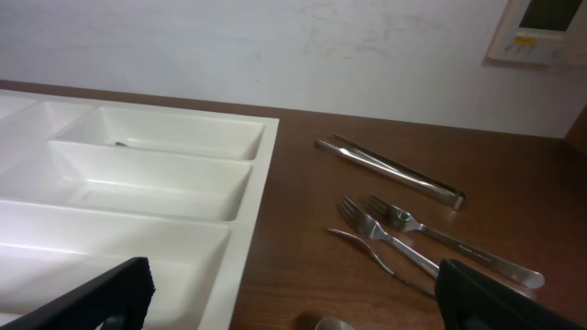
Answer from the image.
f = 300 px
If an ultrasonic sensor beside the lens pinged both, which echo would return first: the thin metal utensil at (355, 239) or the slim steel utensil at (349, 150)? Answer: the thin metal utensil
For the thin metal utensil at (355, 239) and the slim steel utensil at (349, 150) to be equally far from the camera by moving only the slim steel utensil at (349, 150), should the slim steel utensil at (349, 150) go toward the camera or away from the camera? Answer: toward the camera
